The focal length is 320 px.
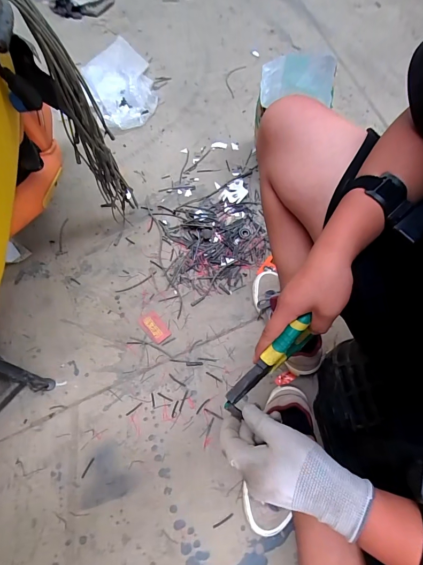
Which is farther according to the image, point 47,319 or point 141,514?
point 47,319

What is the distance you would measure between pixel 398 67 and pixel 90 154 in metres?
1.239

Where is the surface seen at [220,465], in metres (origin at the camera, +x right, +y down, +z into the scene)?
(0.019, 0.377, 0.630)

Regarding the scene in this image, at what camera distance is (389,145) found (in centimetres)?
38.4

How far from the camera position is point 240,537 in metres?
0.572

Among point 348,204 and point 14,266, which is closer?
point 348,204

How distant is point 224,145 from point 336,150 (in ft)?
2.281

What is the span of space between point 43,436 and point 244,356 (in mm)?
474

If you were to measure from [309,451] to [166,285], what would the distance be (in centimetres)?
59.3

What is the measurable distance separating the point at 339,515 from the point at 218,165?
0.958 meters

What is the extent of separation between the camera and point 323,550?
36.6 centimetres

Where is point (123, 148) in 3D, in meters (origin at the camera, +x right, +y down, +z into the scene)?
(-0.291, -0.441, 1.079)

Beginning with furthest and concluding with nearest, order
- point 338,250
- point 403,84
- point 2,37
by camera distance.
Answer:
point 403,84 > point 2,37 > point 338,250

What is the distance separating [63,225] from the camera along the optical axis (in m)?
0.947

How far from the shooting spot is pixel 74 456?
65.8cm

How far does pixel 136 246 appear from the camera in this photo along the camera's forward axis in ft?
2.943

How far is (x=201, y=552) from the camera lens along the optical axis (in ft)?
1.849

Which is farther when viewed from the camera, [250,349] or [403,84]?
[403,84]

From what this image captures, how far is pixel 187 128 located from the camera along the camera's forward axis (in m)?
1.107

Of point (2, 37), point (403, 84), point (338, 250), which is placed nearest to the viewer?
point (338, 250)

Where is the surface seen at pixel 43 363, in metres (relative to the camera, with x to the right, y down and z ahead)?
(-0.398, 0.194, 0.753)

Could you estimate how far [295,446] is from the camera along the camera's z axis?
311 mm

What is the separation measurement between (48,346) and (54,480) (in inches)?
11.68
